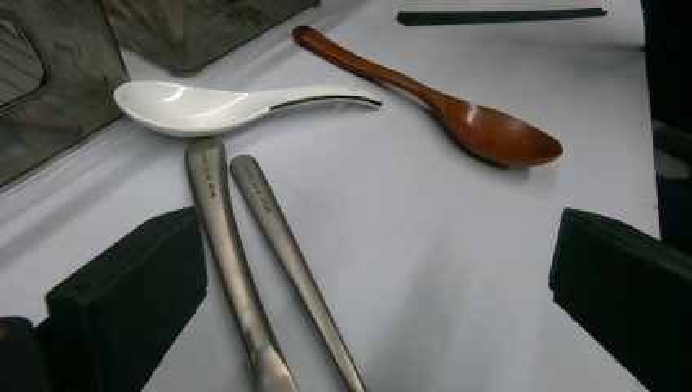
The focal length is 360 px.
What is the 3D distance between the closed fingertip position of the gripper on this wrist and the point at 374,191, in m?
0.06

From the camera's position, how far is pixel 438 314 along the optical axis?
13.8 cm

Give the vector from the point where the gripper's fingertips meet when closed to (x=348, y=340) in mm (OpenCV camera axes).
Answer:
(-9, 45, 14)

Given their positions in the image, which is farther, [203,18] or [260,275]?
[203,18]

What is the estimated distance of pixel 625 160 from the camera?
0.711 ft

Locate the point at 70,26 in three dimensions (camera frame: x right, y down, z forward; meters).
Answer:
(-0.107, -0.066, 0.137)

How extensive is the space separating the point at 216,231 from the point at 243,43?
0.480 ft

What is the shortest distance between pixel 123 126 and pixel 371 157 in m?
0.13

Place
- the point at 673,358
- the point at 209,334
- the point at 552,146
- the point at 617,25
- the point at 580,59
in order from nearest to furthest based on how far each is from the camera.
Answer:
the point at 673,358 → the point at 209,334 → the point at 552,146 → the point at 580,59 → the point at 617,25

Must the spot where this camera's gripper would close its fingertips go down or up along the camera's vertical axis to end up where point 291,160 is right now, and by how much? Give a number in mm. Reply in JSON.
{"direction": "up", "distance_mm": 25}

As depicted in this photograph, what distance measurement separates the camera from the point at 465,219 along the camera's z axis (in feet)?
0.56

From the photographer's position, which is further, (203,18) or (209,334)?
(203,18)

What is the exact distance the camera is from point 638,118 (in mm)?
250

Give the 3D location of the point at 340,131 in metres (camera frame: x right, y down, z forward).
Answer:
(-0.003, -0.036, 0.196)

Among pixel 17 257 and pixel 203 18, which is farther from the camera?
pixel 203 18

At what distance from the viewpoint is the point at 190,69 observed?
203 millimetres

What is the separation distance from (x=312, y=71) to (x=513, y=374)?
0.638 feet

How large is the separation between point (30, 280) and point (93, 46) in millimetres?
96

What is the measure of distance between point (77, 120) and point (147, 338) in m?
0.14

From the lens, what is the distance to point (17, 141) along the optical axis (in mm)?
140

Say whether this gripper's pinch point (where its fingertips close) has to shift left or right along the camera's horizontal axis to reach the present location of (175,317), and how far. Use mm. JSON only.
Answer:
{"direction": "left", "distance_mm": 44}

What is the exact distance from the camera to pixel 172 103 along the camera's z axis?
172 mm

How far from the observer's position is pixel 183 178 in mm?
161

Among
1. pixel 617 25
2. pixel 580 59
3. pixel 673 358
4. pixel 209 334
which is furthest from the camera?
pixel 617 25

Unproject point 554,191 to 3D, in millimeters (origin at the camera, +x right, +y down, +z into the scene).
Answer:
(113, -2, 191)

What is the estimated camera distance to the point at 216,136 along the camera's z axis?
179 mm

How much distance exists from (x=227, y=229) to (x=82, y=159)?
0.261ft
